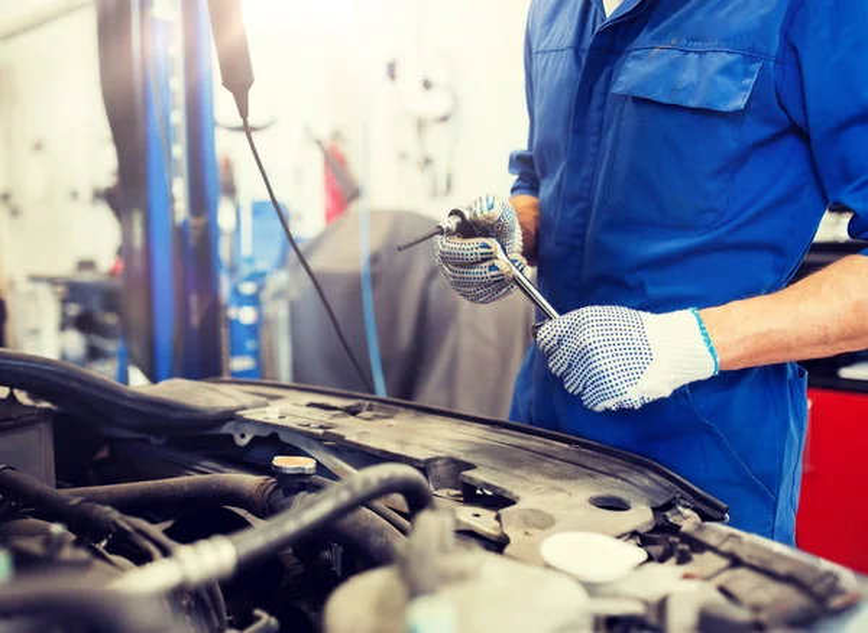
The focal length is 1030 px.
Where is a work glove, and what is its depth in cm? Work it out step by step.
Location: (627, 354)
Opposite edges: (540, 349), (716, 354)
Span in pixels = √((716 − 540)² + (354 − 349)²) = 176 px
True span ≈ 16.1 cm
Depth = focal length × true span ÷ span in pixels = 1030 × 16.1 ÷ 176 = 94.2 cm
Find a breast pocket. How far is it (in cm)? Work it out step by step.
Location: (677, 136)
Opposite edges: (653, 224), (702, 52)
Span in pixels = √((702 − 653)² + (224 − 52)²) = 179 px
True span ≈ 17.4 cm
Depth = focal length × true span ÷ span in pixels = 1030 × 17.4 ÷ 179 = 100.1 cm
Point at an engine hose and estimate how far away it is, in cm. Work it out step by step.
Location: (214, 494)
Opposite edges: (64, 492), (408, 523)
Span in pixels = √((408 − 64)² + (523 − 492)²) = 345 px
True span ≈ 29.4 cm
Depth = focal length × true span ÷ span in pixels = 1030 × 29.4 ÷ 345 = 87.8 cm
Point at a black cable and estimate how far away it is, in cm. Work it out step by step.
Location: (303, 259)
Opposite edges: (242, 120), (369, 392)
Span in pixels = √((369 − 242)² + (392 − 120)²) = 300 px
True span ≈ 34.0 cm
Depth = focal length × true span ÷ span in pixels = 1030 × 34.0 ÷ 300 = 116.7 cm
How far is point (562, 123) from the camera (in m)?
1.093
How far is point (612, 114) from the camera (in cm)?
104.1
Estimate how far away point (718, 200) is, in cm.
98.6
